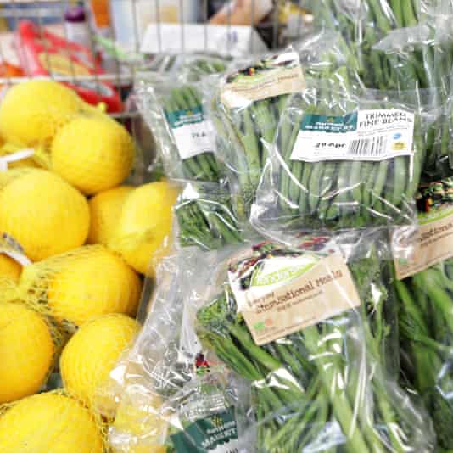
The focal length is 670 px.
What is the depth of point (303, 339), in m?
0.529
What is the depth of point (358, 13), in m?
0.728
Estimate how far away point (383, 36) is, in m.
0.710
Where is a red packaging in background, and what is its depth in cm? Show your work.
Position in the image: (64, 64)
Edges: (16, 31), (123, 104)
Size in pixels = √((123 − 16)² + (104 − 31)²) = 130 px
Actual size ≈ 23.6 cm
Depth = focal length × actual size ÷ size in pixels = 670 × 23.6 ÷ 130 = 121.6 cm
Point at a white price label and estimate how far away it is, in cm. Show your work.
Position in the image: (355, 136)
Edges: (294, 142), (413, 131)
Size in pixels = √((413 − 294)² + (142 − 131)²) = 120 px
Actual size ≈ 10.5 cm
Depth = focal length × actual size ÷ size in pixels = 670 × 10.5 ÷ 120 = 58.6 cm
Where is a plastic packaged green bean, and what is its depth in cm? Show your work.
Position in the image: (344, 160)
Edges: (251, 218), (434, 103)
Size in pixels = √((434 − 251)² + (218 − 103)²) = 216 px
Actual size ≈ 19.0 cm
Depth = focal length × actual size ÷ size in pixels = 670 × 19.0 ÷ 216 = 58.9 cm
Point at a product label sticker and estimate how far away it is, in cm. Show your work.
Position in the image: (289, 290)
Edges: (233, 293), (354, 287)
Size in pixels = √((354 − 233)² + (293 − 287)²) = 121 px
Actual size ≈ 9.6 cm
Depth = focal length × actual size ÷ size in pixels = 670 × 9.6 ÷ 121 = 53.2 cm
